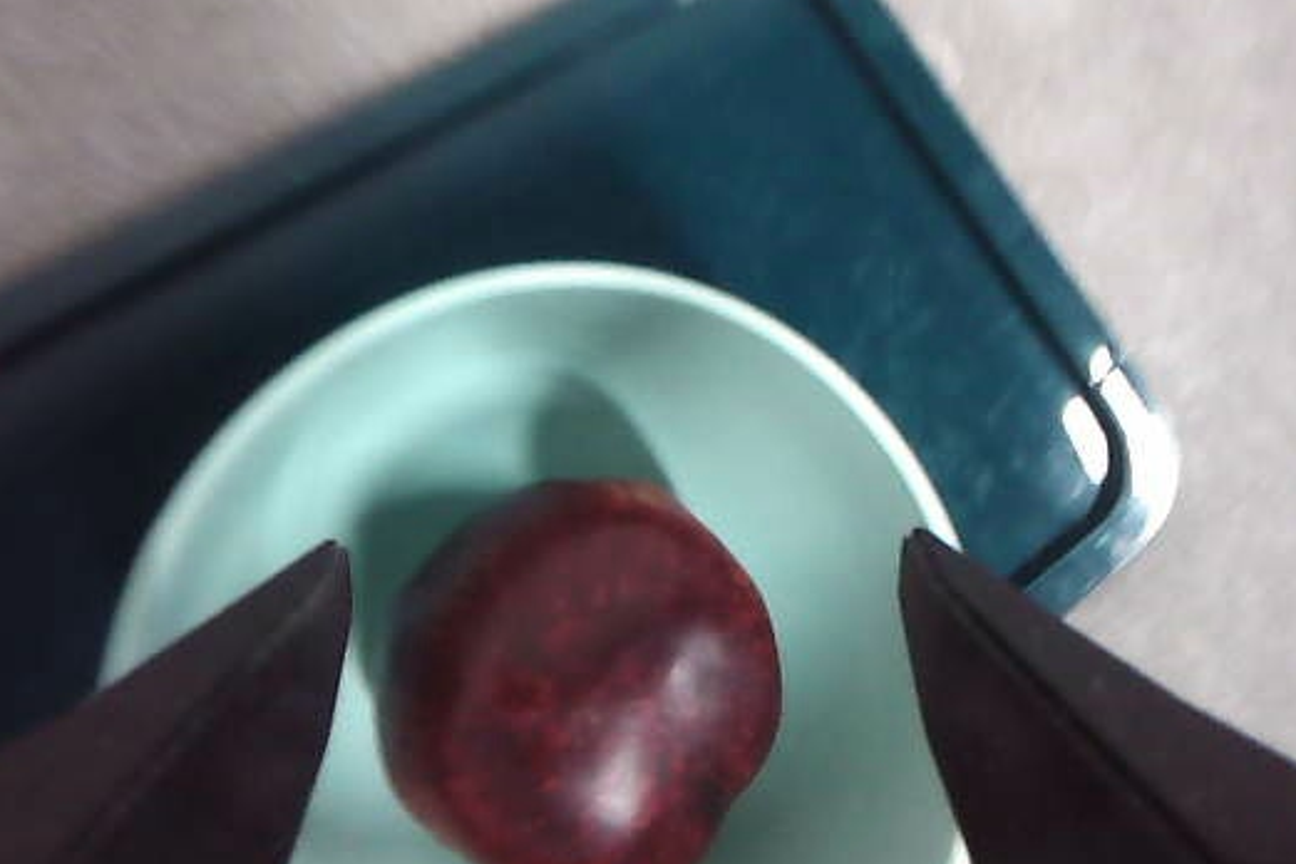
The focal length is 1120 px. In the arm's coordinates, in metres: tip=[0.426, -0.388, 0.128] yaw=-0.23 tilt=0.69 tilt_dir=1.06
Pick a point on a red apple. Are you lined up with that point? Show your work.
Red apple: pixel (579, 698)
Where the gripper would land, going straight down: (577, 585)
Offset right in the picture ~ 0.000 m
Offset up in the picture ~ -0.014 m
Picture right, in the arm's axes = (cos(yaw), sin(yaw)) = (cos(-0.23), sin(-0.23)) = (0.974, -0.228)
Picture up, in the arm's axes = (-sin(yaw), cos(yaw)) = (0.228, 0.974)
Move = offset right * picture right + offset up * picture up = 0.000 * (0.974, -0.228) + (-0.014) * (0.228, 0.974) = (-0.003, -0.014) m
Goal = tip + move = (0.426, -0.388) + (-0.003, -0.014) = (0.423, -0.402) m
Distance to move = sqrt((-0.003)**2 + (-0.014)**2) = 0.014 m
Lined up (within 0.02 m)? 0.014 < 0.02, so yes
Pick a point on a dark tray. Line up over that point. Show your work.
Dark tray: pixel (723, 120)
Where the gripper would land, going straight down: (577, 585)
Offset right in the picture ~ 0.039 m
Offset up in the picture ~ 0.098 m
Picture right, in the arm's axes = (cos(yaw), sin(yaw)) = (cos(-0.23), sin(-0.23)) = (0.974, -0.228)
Picture up, in the arm's axes = (-sin(yaw), cos(yaw)) = (0.228, 0.974)
Move = offset right * picture right + offset up * picture up = 0.039 * (0.974, -0.228) + 0.098 * (0.228, 0.974) = (0.060, 0.087) m
Goal = tip + move = (0.426, -0.388) + (0.060, 0.087) = (0.486, -0.301) m
Distance to move = sqrt(0.060**2 + 0.087**2) = 0.106 m
Already lined up (within 0.02 m)? 0.106 >= 0.02, so no
